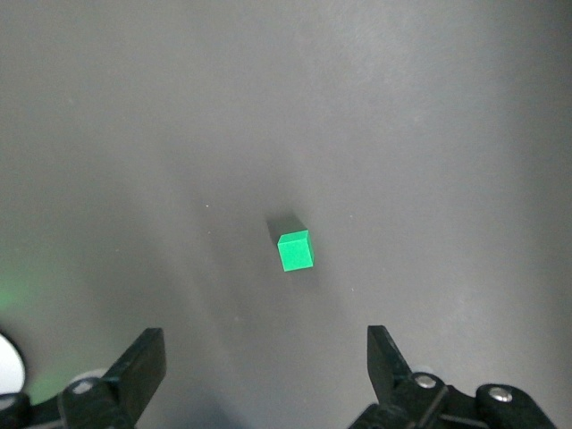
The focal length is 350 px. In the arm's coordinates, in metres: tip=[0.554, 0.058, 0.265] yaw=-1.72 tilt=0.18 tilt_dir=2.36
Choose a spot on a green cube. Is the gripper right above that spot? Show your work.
Green cube: pixel (295, 245)
Spot straight below the gripper: (303, 217)
Offset right in the picture ~ -0.007 m
Offset up in the picture ~ -0.025 m
Picture right, in the arm's axes = (cos(yaw), sin(yaw)) = (cos(-1.72), sin(-1.72)) = (-0.149, -0.989)
Picture up, in the arm's axes = (-sin(yaw), cos(yaw)) = (0.989, -0.149)
Move = offset right * picture right + offset up * picture up = -0.007 * (-0.149, -0.989) + (-0.025) * (0.989, -0.149) = (-0.024, 0.011) m
Target = tip + move = (0.554, 0.058) + (-0.024, 0.011) = (0.530, 0.069) m
Distance to move = sqrt((-0.024)**2 + 0.011**2) = 0.026 m
Lined up (within 0.02 m)? 0.026 >= 0.02, so no
